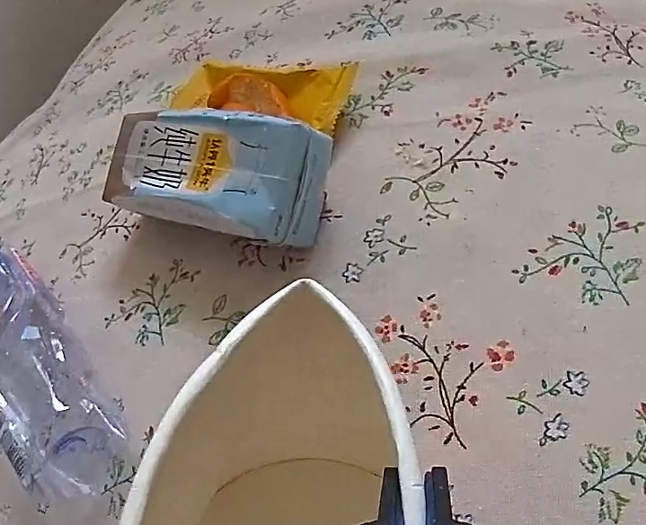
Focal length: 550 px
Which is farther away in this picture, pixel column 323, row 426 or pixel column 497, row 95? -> Pixel column 497, row 95
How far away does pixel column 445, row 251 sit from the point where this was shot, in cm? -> 22.5 centimeters
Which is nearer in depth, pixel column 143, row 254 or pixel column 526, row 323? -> Pixel column 526, row 323
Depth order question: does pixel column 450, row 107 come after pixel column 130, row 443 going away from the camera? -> Yes
